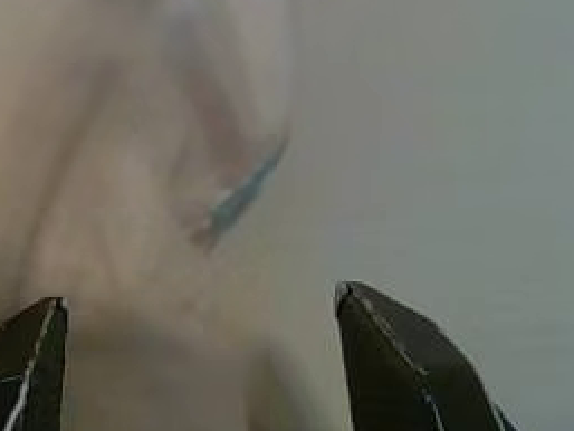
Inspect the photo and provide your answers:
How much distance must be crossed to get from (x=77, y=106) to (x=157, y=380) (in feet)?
0.125

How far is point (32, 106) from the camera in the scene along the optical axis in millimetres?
109

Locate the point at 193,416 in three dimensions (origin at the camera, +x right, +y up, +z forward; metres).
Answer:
(-0.013, -0.027, 0.124)

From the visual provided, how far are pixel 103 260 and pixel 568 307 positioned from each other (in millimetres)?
81

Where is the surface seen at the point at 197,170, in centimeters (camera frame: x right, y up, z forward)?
(-1.4, 0.7, 13.6)

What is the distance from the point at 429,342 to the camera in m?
0.101

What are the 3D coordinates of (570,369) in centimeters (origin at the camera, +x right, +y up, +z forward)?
(4.4, -2.4, 15.5)

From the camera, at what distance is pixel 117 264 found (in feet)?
0.393

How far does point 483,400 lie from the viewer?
0.092 m

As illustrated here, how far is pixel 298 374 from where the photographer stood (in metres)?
0.140

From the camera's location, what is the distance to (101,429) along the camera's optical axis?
114 mm

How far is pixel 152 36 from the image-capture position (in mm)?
128

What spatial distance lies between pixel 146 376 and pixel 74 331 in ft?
0.042

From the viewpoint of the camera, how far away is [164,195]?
0.129m

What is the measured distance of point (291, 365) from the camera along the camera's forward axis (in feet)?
0.459
